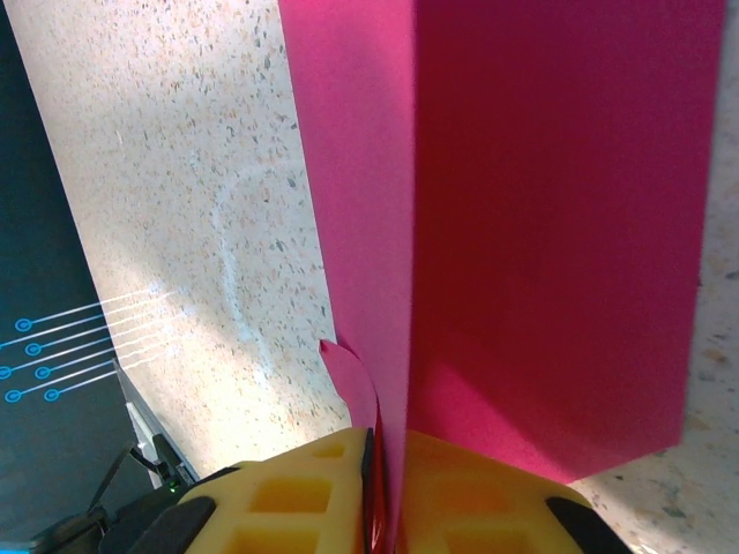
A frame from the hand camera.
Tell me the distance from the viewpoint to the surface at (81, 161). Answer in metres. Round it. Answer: That's 0.40 metres.
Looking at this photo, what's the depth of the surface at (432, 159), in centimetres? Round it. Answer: 9 centimetres or so.
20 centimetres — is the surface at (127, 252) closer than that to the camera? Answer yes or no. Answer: No.
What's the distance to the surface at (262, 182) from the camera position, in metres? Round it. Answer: I'd estimate 0.16 metres.
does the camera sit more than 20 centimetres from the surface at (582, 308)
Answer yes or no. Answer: No.
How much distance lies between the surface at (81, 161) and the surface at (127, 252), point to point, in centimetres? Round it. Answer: ~11 centimetres
